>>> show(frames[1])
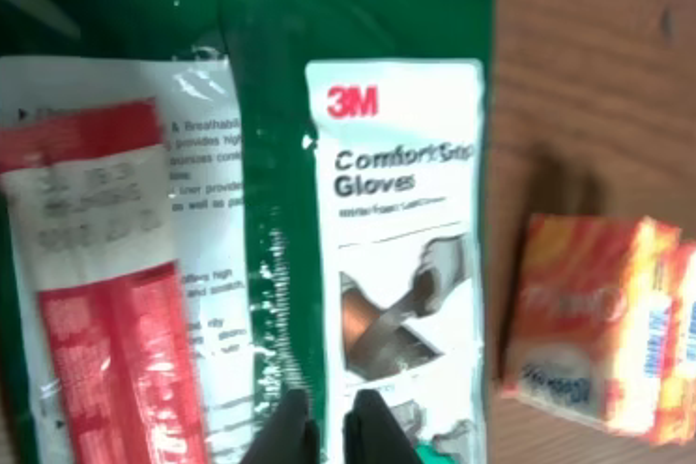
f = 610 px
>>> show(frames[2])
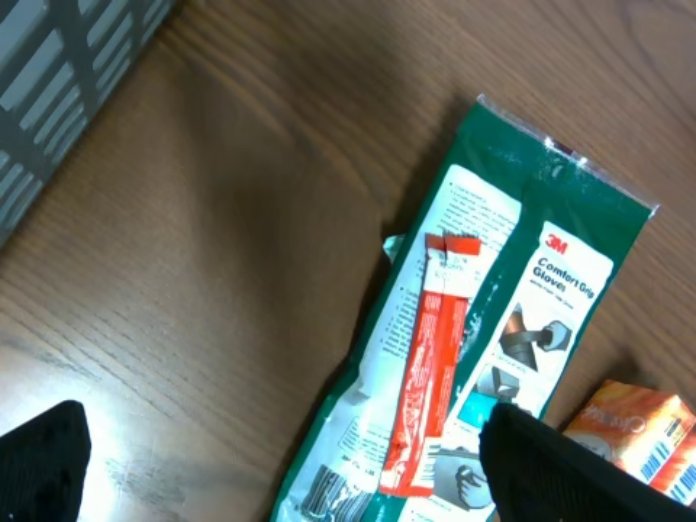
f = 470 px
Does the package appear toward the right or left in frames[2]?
right
